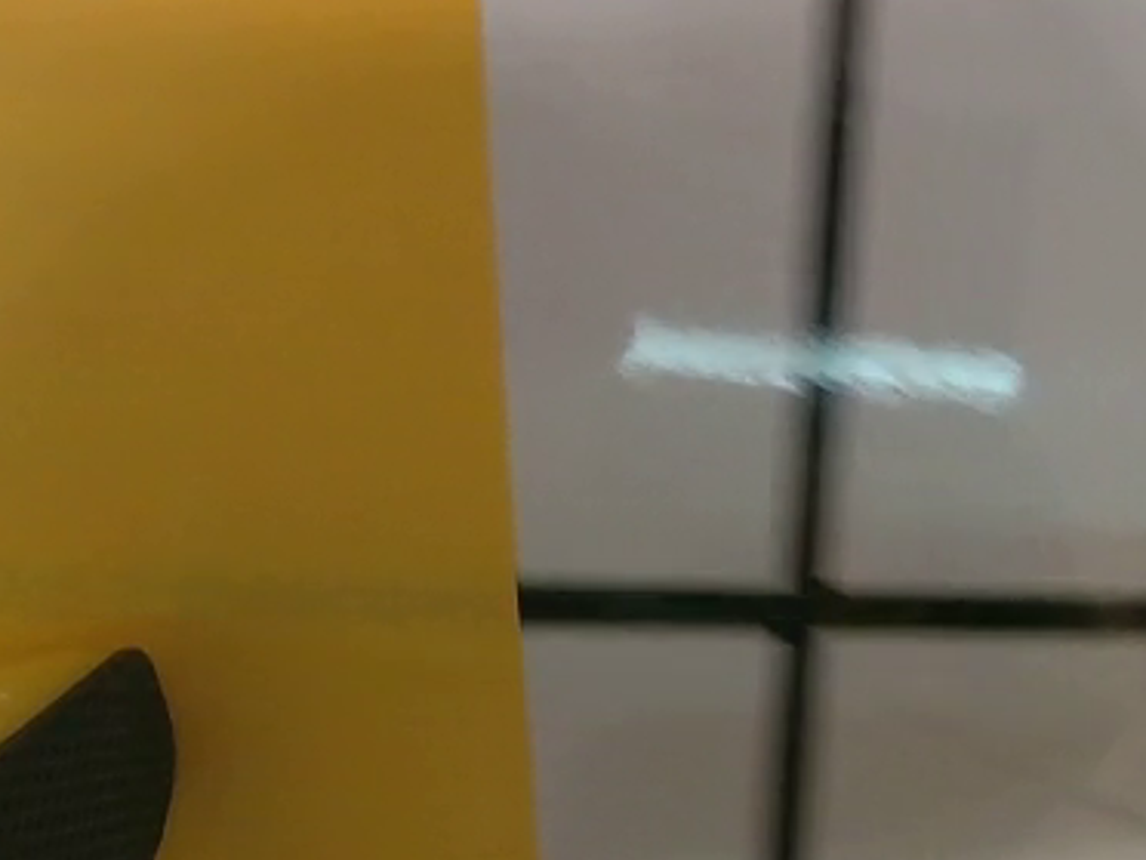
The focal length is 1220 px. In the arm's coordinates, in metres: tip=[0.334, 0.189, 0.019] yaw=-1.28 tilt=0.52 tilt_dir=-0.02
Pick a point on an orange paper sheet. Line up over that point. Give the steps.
Orange paper sheet: at (93, 319)
Where the gripper would land: (674, 670)
Gap right in the image ≈ -0.046 m
Gap up in the image ≈ 0.031 m
Image right, in the arm's axes = (cos(yaw), sin(yaw)) = (cos(-1.28), sin(-1.28)) = (0.287, -0.958)
Image up, in the arm's axes = (-sin(yaw), cos(yaw)) = (0.958, 0.287)
Move = gap right * image right + gap up * image up = -0.046 * (0.287, -0.958) + 0.031 * (0.958, 0.287) = (0.016, 0.053) m
New position = tip + move = (0.334, 0.189) + (0.016, 0.053) = (0.350, 0.242) m
Distance to move = sqrt(0.016^2 + 0.053^2) = 0.055 m
Lined up before moving (within 0.02 m)? 0.055 >= 0.02, so no
